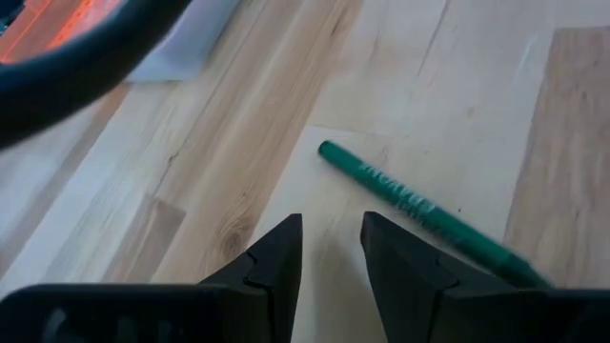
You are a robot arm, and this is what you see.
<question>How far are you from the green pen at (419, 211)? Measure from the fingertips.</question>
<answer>29 mm.</answer>
